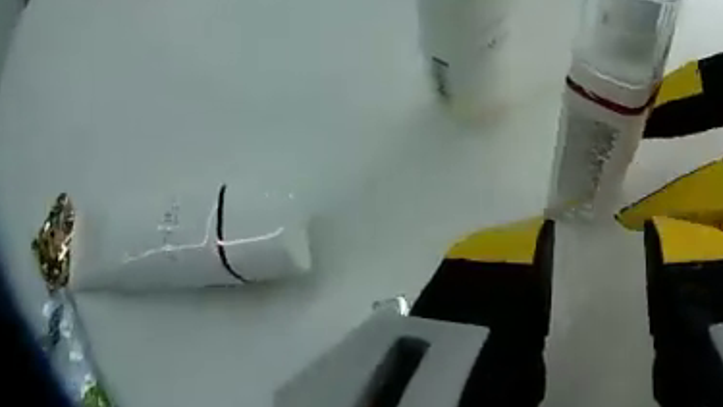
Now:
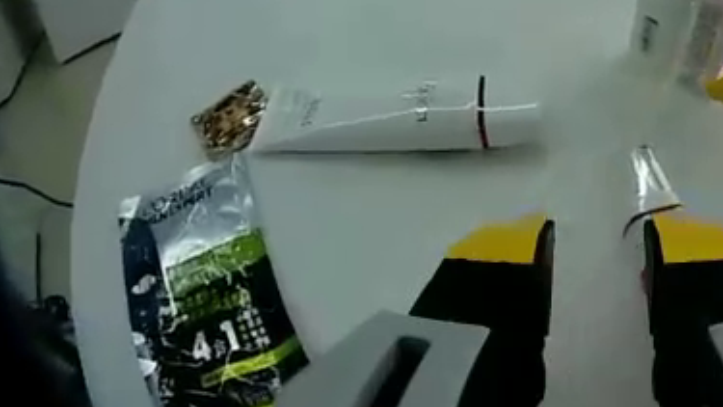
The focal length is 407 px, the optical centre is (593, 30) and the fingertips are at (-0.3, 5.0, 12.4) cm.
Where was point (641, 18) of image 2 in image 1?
[428, 60]
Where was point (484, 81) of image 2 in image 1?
[227, 197]
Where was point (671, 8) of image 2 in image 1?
[462, 45]
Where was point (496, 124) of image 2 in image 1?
[240, 257]
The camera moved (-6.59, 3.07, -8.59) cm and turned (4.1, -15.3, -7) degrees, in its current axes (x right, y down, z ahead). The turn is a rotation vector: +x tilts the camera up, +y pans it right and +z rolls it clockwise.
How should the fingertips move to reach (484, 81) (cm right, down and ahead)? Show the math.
In image 1: (227, 197)
Lens distortion: too large to triangulate
Estimated depth ≈ 22.3 cm
Right of the camera ≈ -6.1 cm
Down from the camera ≈ 2.9 cm
Offset = (right, down, depth) - fingertips = (-6.1, 2.9, 22.3) - (-0.3, 5.0, 12.4) = (-5.8, -2.1, 9.9) cm
If I closed now, would that point be between the fingertips? no
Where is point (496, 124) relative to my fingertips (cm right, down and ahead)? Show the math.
In image 1: (240, 257)
Lens distortion: too large to triangulate
Estimated depth ≈ 20.5 cm
Right of the camera ≈ -5.1 cm
Down from the camera ≈ 4.9 cm
Offset = (right, down, depth) - fingertips = (-5.1, 4.9, 20.5) - (-0.3, 5.0, 12.4) = (-4.8, -0.1, 8.1) cm
If I closed now, would that point be between the fingertips? no
